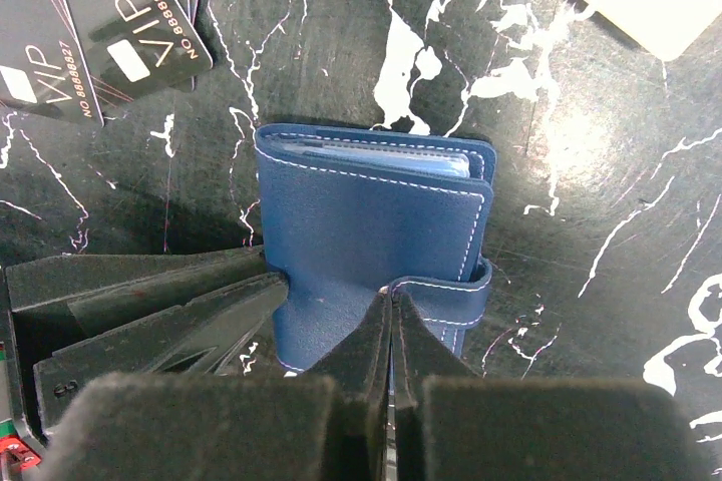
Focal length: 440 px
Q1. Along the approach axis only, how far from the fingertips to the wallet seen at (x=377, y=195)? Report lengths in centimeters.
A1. 1.7 cm.

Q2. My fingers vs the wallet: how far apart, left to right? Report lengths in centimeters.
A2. 0.4 cm left.

